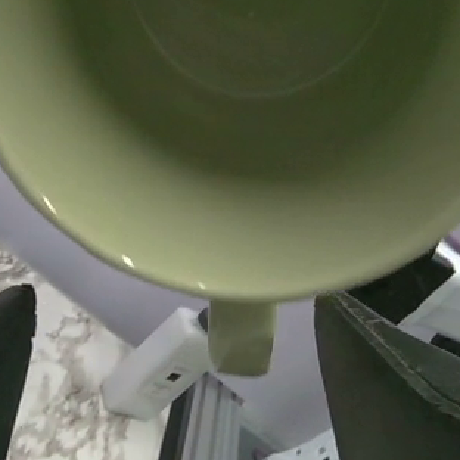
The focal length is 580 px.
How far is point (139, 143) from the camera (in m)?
0.131
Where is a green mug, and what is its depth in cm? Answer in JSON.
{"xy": [257, 78], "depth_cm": 15.5}
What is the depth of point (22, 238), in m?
0.845
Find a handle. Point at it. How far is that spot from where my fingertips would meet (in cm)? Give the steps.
Where the fingertips would meet: at (172, 299), depth ≈ 14.9 cm
Handle: at (241, 330), depth ≈ 12.3 cm
Ahead = object depth − fingertip depth = 12.3 − 14.9 = -2.6 cm
Right of the fingertips ≈ 1.6 cm
Down from the fingertips ≈ 0.3 cm
Straight-line distance = √(ahead² + right² + down²) = √((-2.6)² + 1.6² + 0.3²) = 3.1 cm
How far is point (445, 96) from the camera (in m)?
0.112
